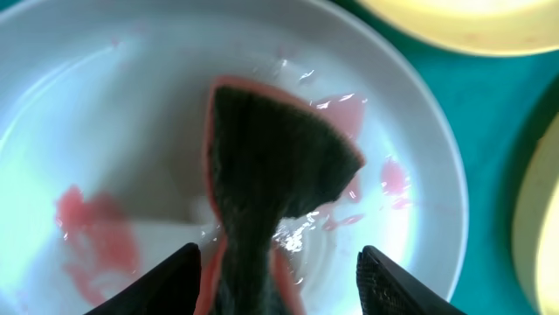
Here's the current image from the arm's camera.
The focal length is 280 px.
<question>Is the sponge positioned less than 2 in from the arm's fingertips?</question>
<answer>Yes</answer>
